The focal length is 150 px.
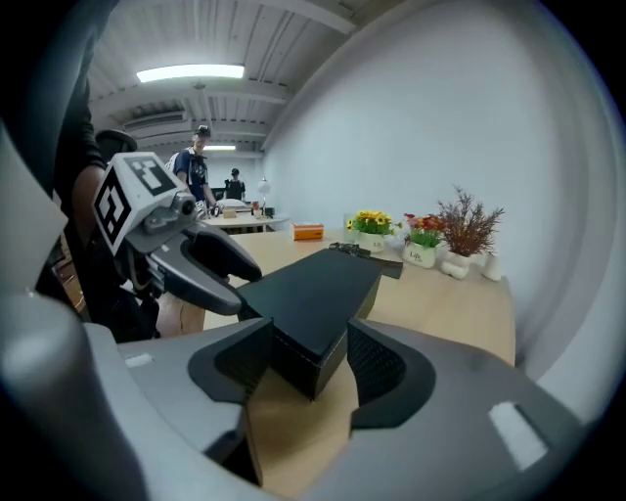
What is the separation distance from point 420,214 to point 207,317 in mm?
1026

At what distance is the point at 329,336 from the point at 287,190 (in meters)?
2.63

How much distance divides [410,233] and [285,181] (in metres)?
2.47

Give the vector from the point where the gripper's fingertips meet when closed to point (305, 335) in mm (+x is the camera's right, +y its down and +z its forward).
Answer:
(1, 17, 5)

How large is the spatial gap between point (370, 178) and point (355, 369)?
1206 mm

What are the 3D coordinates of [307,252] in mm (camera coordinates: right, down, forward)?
(-22, 12, 555)

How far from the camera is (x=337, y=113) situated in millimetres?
1149

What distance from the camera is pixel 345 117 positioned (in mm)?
1083

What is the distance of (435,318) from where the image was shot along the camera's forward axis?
233 millimetres

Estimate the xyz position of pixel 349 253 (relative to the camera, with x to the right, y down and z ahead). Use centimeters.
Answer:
(11.9, 1.4, 47.6)

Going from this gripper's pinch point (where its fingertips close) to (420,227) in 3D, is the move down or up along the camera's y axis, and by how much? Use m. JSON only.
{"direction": "up", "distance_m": 0.130}

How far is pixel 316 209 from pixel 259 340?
5.783 feet

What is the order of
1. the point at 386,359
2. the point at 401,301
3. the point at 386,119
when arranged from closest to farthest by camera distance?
the point at 386,359, the point at 401,301, the point at 386,119

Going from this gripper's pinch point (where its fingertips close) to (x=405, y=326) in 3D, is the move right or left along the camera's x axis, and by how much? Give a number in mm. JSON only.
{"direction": "right", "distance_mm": 175}

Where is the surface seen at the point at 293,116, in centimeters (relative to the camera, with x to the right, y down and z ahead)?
(-32.0, -217.4, 191.9)

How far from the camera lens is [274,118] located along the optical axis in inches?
103.98

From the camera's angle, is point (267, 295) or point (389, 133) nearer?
point (267, 295)

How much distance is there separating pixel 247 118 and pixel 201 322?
4124mm

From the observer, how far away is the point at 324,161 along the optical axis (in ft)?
4.88

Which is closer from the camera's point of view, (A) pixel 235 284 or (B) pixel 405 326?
(B) pixel 405 326

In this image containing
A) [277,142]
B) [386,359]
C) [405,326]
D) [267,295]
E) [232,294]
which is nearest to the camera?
[386,359]

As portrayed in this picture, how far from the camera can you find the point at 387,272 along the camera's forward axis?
0.41m

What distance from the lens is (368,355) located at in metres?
0.07

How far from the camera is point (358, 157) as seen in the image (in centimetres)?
107.9

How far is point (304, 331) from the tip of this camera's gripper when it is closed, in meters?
0.02

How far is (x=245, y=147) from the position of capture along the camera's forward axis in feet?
12.49

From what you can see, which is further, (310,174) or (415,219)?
(310,174)
